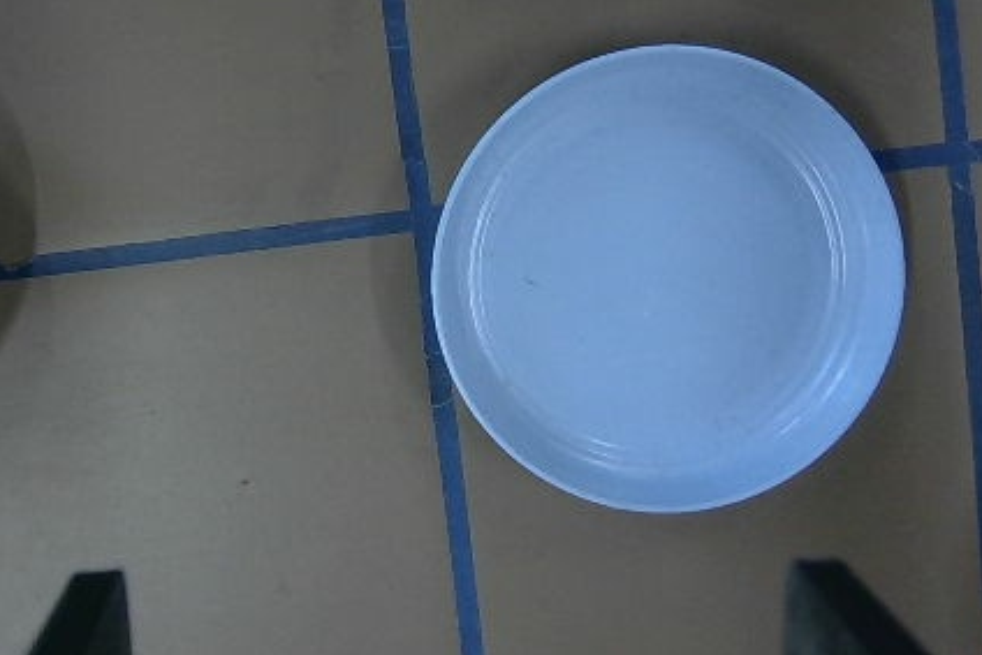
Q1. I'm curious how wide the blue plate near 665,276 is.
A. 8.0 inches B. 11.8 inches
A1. A. 8.0 inches

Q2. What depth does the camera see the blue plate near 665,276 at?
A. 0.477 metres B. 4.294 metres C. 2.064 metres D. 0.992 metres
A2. A. 0.477 metres

